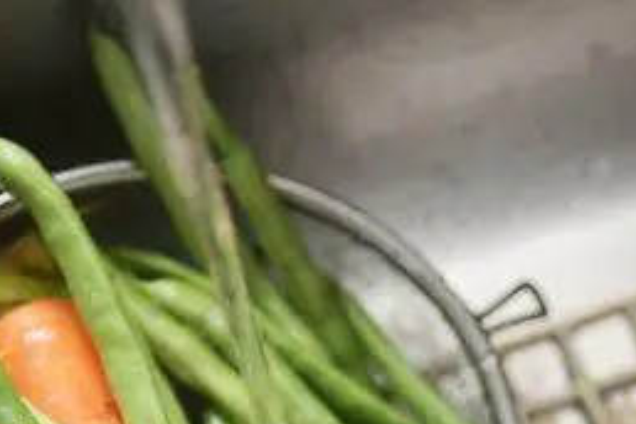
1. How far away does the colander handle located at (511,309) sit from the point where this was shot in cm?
69.4
